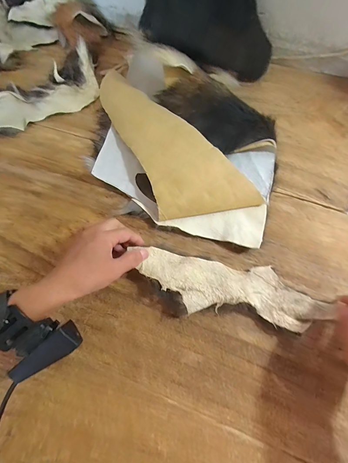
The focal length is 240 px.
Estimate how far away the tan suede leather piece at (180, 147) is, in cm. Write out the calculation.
Edge pixels: (109, 71), (246, 207)
True span: about 30.2 cm
Span in the image = sqrt((246 - 109)^2 + (207 - 71)^2) = 193 px
Depth = focal length * true span / span in the image = 240 * 30.2 / 193 = 37.6 cm
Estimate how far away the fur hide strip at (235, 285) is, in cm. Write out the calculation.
Edge pixels: (137, 270), (333, 304)
True span: about 24.9 cm
Span in the image = sqrt((333 - 137)^2 + (304 - 270)^2) = 199 px
Depth = focal length * true span / span in the image = 240 * 24.9 / 199 = 30.0 cm
